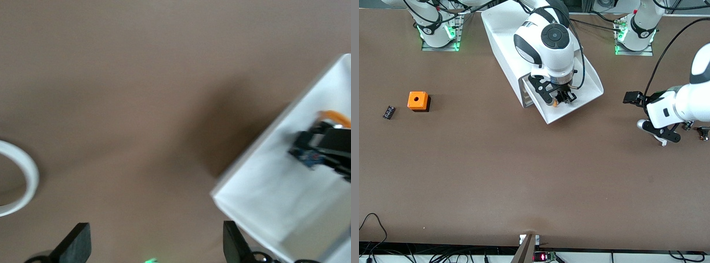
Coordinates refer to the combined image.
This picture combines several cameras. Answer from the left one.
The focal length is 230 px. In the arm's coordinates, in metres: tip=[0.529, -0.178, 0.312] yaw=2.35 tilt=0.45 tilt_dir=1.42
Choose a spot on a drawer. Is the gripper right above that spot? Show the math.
Drawer: pixel (286, 191)
Where the gripper would land: (121, 107)
Error right in the image ~ 0.283 m
Error up in the image ~ -0.149 m
Image right, in the arm's axes = (cos(yaw), sin(yaw)) = (cos(2.35), sin(2.35)) = (-0.703, 0.711)
Image up, in the arm's axes = (-sin(yaw), cos(yaw)) = (-0.711, -0.703)
Move = error right * image right + error up * image up = 0.283 * (-0.703, 0.711) + (-0.149) * (-0.711, -0.703) = (-0.093, 0.306) m
Target = tip + move = (0.529, -0.178) + (-0.093, 0.306) = (0.436, 0.128) m
Distance to move = sqrt((-0.093)**2 + 0.306**2) = 0.320 m
Lined up (within 0.02 m)? 0.320 >= 0.02, so no
